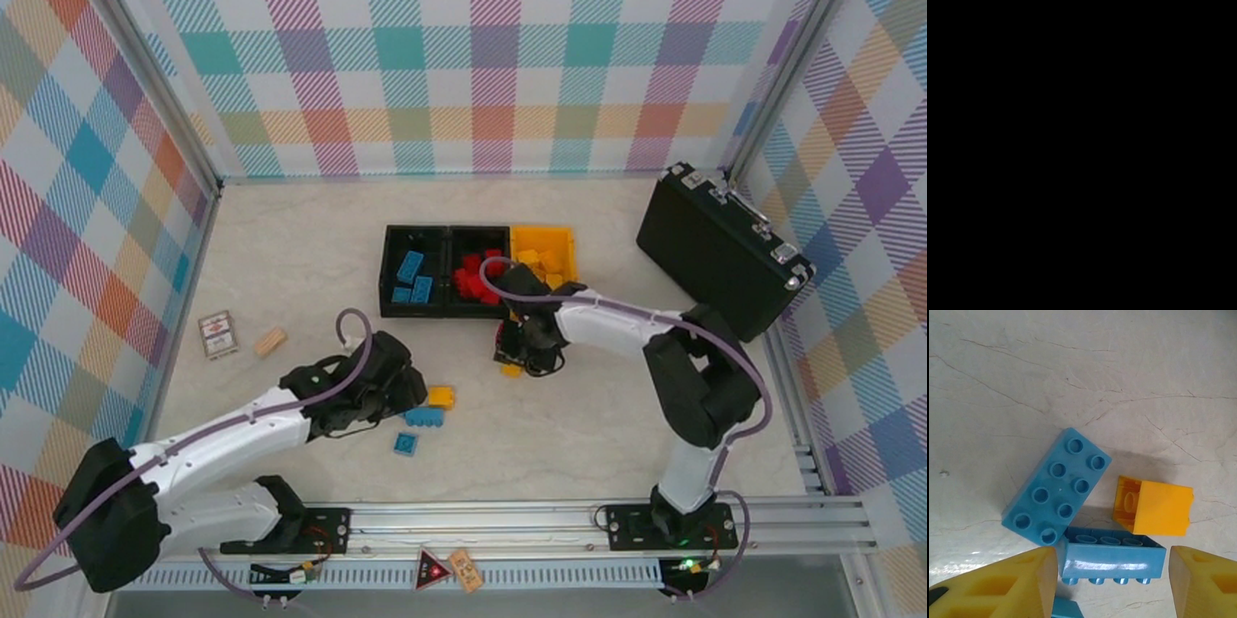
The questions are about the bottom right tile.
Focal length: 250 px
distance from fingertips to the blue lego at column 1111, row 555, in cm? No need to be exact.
Around 5 cm

